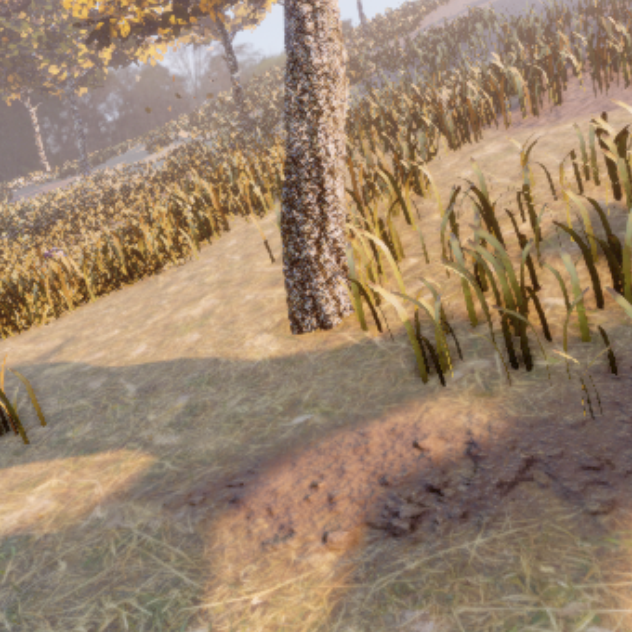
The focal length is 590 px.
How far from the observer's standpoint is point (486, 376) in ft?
18.0

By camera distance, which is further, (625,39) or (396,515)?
(625,39)

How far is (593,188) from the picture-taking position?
8.83 meters

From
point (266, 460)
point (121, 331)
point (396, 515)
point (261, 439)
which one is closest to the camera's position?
point (396, 515)

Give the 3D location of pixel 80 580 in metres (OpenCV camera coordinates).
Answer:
(-1.71, 1.92, 4.09)

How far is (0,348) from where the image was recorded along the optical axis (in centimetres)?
1079

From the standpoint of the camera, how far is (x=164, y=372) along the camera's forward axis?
7652 millimetres

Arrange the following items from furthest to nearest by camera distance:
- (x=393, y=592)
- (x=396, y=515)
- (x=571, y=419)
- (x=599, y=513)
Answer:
(x=571, y=419)
(x=396, y=515)
(x=599, y=513)
(x=393, y=592)

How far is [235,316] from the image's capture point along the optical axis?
347 inches

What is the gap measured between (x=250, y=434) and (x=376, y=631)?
8.53 ft

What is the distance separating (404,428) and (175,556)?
6.95 ft

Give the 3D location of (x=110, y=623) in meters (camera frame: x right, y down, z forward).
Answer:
(-1.32, 1.97, 3.64)

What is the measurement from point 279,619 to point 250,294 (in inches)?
256

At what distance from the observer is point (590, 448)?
436cm

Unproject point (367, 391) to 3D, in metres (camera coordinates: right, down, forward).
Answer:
(0.45, 0.73, 5.83)

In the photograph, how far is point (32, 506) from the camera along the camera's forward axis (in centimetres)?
524

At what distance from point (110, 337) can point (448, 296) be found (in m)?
5.61

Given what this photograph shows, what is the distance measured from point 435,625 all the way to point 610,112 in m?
11.7

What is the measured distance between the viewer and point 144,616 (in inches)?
144

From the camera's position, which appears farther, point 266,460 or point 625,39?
point 625,39

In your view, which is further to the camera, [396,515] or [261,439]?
[261,439]

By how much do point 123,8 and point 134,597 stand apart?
27.9m

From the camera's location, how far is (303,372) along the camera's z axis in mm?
6553
